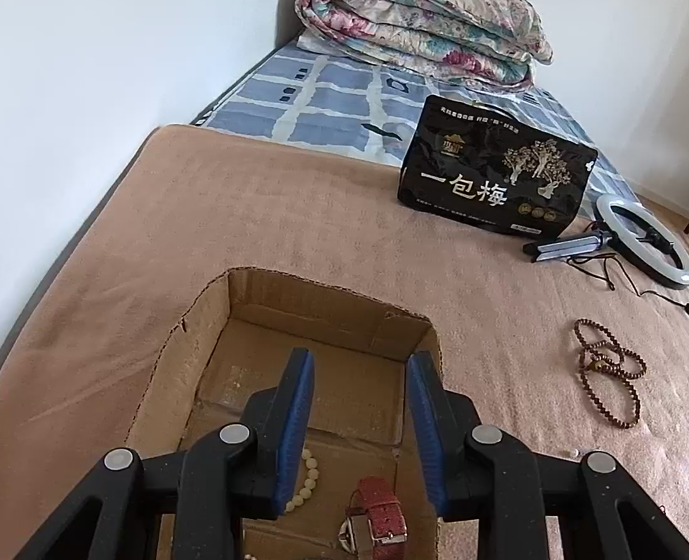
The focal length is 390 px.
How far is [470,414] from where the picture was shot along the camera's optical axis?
0.089m

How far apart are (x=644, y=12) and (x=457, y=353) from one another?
71.09 inches

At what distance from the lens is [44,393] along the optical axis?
23.2 centimetres

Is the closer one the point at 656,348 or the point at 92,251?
the point at 92,251

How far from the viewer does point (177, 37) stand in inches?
17.41

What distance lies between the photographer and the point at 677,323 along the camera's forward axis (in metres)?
0.442

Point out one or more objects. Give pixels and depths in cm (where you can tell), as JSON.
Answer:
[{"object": "red-strap watch", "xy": [379, 523], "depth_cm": 18.2}, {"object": "folded floral quilt", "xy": [420, 23], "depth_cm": 88.0}, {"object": "brown wooden bead necklace", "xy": [609, 379]}, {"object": "ring light", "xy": [647, 240]}, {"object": "open cardboard box", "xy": [332, 300], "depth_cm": 29.1}, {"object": "cream bead bracelet", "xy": [308, 479]}]

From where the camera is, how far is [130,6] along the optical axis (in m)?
0.305

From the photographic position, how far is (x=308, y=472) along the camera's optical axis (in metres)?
0.244

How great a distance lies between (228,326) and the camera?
12.22 inches

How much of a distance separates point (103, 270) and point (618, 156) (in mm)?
2088

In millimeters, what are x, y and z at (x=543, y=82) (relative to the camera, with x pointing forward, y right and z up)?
(1344, 849, 842)

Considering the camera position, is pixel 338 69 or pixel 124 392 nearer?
pixel 124 392

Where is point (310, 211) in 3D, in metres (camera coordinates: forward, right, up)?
(0.444, -0.040, 0.080)

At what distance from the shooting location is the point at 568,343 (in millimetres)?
377

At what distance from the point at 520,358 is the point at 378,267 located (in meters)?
0.174

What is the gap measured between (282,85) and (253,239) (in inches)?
20.46

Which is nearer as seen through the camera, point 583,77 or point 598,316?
point 598,316
